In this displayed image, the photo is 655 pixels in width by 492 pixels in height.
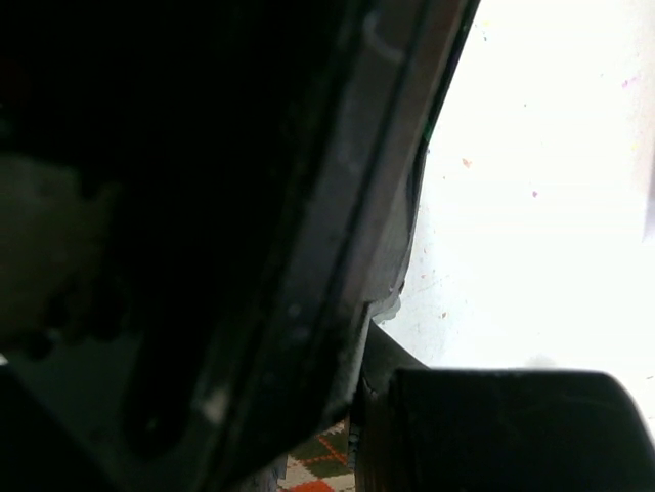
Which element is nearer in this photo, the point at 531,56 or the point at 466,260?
the point at 531,56

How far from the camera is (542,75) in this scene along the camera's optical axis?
149mm

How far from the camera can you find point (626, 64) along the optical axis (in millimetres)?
159

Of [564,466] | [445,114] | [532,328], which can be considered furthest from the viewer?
[532,328]

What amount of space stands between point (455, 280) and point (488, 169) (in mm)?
51

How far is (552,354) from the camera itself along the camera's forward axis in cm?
23.5

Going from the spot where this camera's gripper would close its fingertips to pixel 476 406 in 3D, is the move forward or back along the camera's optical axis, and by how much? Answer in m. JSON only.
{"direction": "back", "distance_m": 0.117}

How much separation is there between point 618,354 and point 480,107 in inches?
8.41

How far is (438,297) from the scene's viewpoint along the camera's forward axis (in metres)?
0.184

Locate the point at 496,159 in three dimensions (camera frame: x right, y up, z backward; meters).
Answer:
(0.064, 0.034, -0.160)

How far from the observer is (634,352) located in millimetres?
267

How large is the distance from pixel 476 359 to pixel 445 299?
0.051 meters

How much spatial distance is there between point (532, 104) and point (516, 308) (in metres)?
0.102

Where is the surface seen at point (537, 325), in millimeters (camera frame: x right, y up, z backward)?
(110, -44, -218)

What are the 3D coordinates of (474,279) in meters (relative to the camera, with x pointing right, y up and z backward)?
(0.064, -0.016, -0.186)

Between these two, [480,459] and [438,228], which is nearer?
[480,459]

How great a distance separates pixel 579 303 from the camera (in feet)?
0.729

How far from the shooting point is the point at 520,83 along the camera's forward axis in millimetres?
148

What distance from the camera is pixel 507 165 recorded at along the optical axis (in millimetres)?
163

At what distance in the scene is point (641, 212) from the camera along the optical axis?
20.4 cm

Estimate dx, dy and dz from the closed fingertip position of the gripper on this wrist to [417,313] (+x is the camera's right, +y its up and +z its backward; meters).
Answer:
(0.042, -0.013, -0.034)

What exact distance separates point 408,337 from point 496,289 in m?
0.049

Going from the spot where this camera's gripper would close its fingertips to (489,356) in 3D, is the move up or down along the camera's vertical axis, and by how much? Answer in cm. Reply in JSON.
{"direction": "down", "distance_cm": 4.2}

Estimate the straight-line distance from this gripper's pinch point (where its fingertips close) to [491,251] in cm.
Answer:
8.4

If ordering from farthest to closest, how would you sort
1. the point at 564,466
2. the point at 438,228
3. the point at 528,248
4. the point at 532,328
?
the point at 532,328, the point at 528,248, the point at 438,228, the point at 564,466

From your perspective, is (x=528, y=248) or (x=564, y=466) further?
(x=528, y=248)

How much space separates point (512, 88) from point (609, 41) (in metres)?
0.044
